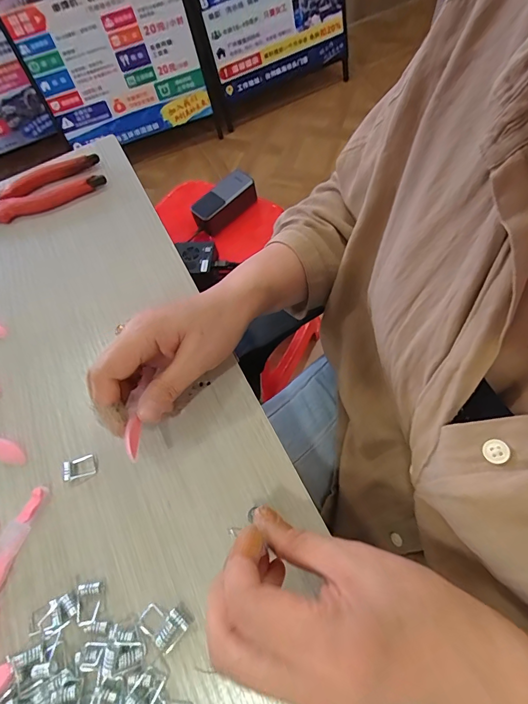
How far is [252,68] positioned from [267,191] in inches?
24.83

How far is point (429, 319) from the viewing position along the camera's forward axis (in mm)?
219

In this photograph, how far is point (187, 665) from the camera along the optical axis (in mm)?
223

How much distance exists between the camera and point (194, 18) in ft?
3.771

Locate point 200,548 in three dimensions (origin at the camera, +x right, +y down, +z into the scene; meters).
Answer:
(-0.041, 0.127, 0.246)

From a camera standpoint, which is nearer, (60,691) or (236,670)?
(236,670)

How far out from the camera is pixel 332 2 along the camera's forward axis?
1.624m

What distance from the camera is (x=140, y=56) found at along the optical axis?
1.427m

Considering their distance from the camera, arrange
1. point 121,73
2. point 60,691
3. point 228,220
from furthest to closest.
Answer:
1. point 121,73
2. point 228,220
3. point 60,691

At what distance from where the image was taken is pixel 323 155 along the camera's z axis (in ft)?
5.076

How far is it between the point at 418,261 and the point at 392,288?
0.025 m

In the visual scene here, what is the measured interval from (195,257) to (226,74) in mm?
1323

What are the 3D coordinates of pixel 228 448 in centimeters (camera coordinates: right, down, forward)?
(-2.5, 7.0, 27.4)

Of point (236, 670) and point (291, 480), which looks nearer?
point (236, 670)

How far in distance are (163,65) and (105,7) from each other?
26.0 cm

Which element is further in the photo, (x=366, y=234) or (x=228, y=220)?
(x=228, y=220)

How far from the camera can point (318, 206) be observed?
36.2cm

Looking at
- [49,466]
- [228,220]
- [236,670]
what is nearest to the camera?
[236,670]

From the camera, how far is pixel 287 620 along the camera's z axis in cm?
15.1

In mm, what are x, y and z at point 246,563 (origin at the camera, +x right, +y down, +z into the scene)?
(-8, 95, 171)

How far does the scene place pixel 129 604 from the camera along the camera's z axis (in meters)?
0.240

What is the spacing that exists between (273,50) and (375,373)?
1869 millimetres

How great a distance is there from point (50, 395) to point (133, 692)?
21.1cm
